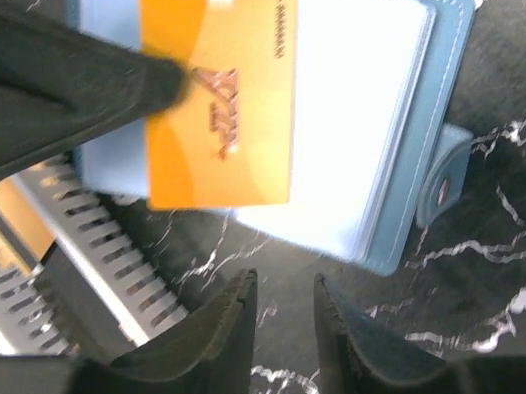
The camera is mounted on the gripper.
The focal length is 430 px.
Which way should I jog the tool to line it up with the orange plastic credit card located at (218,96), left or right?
Left
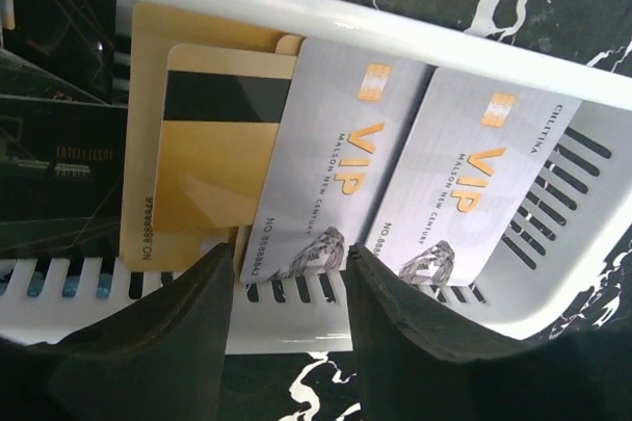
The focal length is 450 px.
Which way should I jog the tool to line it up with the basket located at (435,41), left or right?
Right
